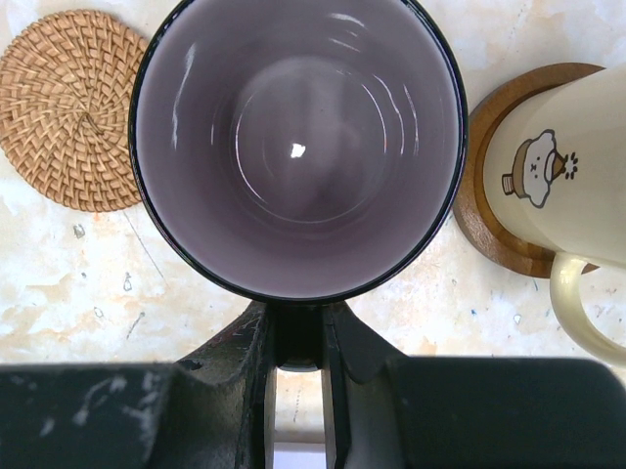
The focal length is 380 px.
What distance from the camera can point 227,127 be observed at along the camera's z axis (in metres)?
0.127

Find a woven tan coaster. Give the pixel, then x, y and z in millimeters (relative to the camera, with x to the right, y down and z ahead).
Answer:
(68,107), at (-124, -66, 192)

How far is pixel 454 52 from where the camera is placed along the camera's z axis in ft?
0.641

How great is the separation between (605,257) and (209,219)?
13.1cm

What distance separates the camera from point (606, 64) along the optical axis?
197mm

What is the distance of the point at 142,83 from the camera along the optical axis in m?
0.097

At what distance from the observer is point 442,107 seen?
0.340 feet

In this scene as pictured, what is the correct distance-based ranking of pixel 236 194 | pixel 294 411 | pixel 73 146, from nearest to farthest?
1. pixel 236 194
2. pixel 73 146
3. pixel 294 411

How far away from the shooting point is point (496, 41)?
19.4 cm

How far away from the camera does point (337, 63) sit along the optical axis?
0.120 metres

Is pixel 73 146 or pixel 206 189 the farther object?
pixel 73 146

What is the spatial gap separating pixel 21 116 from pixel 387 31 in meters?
0.190

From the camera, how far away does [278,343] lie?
0.099 meters

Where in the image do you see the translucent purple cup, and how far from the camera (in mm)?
(298, 147), 131 mm

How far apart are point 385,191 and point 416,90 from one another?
0.102 feet

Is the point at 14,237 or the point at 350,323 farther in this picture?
the point at 14,237

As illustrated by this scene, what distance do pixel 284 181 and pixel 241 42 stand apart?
0.045 meters

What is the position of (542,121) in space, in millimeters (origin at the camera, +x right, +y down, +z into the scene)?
(91, -46, 151)

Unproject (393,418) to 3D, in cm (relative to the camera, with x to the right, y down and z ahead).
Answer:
(0.8, 1.9, 3.9)

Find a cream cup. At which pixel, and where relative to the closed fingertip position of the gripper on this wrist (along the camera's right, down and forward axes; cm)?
(562, 176), offset (9.1, -4.2, -1.7)

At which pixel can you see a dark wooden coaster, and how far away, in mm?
(485,210), 198 mm
